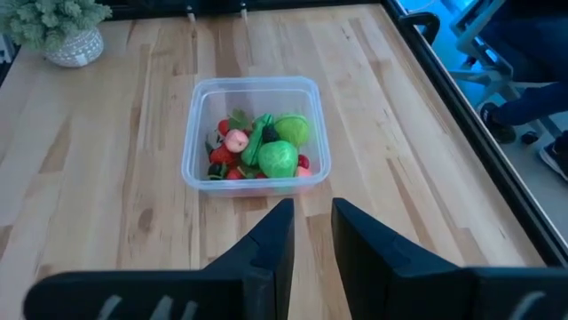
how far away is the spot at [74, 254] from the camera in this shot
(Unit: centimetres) Close to 33.0 centimetres.
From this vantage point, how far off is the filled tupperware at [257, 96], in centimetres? Around 42.4 centimetres.
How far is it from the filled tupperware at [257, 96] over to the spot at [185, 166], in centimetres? Roughly 16.1 centimetres.
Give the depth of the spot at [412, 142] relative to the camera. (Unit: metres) Close to 0.437 metres.
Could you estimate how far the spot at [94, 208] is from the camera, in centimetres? I'd estimate 36.2 centimetres.
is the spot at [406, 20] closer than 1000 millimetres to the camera yep
